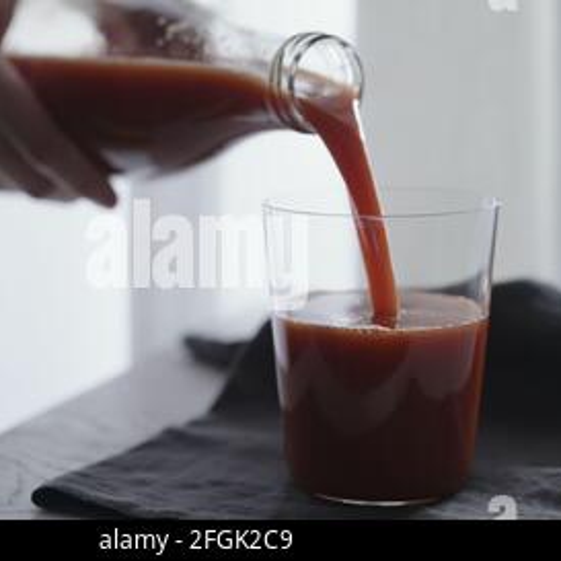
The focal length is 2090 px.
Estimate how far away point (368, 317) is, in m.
0.73
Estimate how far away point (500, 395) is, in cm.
83.0
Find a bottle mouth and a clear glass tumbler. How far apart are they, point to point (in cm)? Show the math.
Bottle mouth: pixel (313, 75), depth ≈ 75.7 cm
Clear glass tumbler: pixel (372, 368), depth ≈ 71.5 cm
Gap in the image plane ≈ 10.6 cm
Depth gap = 75.7 - 71.5 = 4.2 cm
Straight-line distance = √(gap in the image plane² + depth gap²) = √(10.6² + 4.2²) = 11.4 cm
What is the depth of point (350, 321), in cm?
72.7
